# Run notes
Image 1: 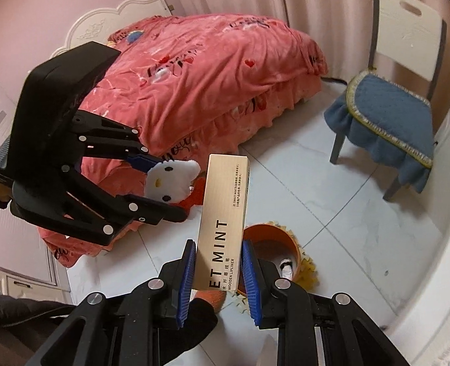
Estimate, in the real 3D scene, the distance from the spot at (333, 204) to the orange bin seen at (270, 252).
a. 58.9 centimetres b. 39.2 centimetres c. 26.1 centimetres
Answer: b.
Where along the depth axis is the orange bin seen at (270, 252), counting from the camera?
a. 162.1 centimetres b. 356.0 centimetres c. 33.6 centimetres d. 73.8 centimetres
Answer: d.
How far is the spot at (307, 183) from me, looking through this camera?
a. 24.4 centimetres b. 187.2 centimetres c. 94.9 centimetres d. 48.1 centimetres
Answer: c.
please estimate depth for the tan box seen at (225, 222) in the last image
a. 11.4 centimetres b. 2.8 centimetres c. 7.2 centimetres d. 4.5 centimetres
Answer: a.
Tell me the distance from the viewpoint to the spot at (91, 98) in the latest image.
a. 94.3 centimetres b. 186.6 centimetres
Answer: a.
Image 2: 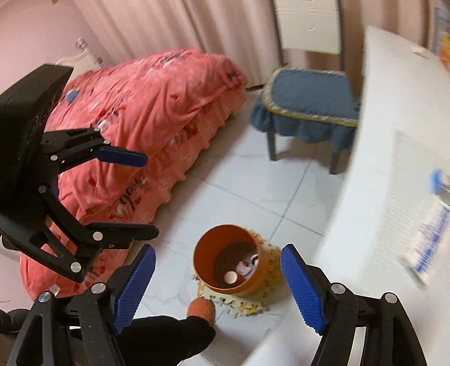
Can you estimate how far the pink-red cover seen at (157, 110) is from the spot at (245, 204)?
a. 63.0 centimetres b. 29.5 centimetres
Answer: a.
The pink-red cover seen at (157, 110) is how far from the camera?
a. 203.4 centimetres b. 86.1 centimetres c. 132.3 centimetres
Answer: b.
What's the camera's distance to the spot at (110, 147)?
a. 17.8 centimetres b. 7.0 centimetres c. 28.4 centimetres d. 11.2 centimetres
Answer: a.
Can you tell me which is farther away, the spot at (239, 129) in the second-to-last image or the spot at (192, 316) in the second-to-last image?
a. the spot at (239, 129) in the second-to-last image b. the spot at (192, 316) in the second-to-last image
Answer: a.
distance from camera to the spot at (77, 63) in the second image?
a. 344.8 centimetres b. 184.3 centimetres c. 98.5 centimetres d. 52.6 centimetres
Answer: b.
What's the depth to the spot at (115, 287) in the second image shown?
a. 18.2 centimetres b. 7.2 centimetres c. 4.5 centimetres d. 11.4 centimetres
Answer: b.
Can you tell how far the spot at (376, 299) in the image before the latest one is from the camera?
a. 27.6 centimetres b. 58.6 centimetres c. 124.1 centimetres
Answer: b.
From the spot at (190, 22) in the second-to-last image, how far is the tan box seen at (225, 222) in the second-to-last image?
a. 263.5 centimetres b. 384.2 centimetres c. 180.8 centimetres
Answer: c.
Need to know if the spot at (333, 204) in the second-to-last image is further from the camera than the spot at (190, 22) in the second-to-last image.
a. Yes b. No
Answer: b.
